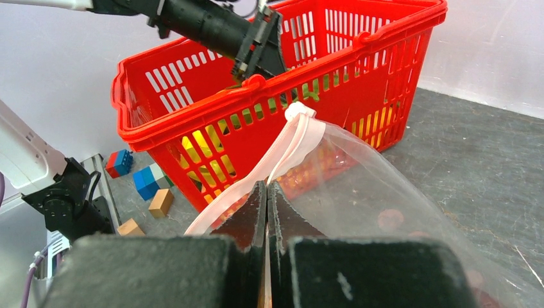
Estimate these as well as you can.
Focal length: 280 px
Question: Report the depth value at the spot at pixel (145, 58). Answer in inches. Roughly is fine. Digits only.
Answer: 20

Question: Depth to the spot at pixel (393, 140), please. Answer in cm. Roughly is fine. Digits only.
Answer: 51

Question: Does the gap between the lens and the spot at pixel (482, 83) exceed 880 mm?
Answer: No.

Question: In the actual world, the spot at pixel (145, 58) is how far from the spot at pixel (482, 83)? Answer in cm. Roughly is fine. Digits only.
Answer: 67

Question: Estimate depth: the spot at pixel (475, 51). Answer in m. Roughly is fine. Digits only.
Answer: 0.55

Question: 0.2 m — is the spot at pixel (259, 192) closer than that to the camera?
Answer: Yes.

